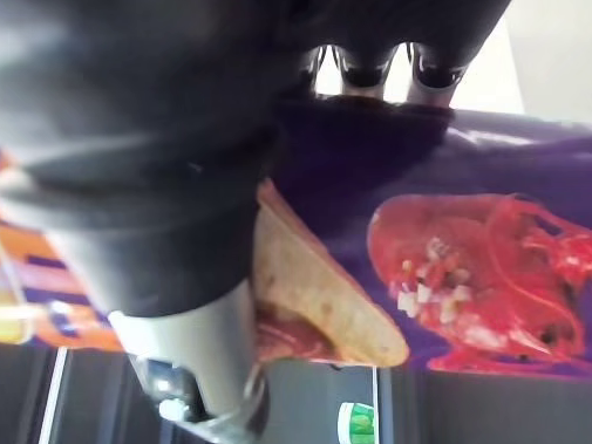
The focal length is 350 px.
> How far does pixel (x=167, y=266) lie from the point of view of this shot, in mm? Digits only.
61
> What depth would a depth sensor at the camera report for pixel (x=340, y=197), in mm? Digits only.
80
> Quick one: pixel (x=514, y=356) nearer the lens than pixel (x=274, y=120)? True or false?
false
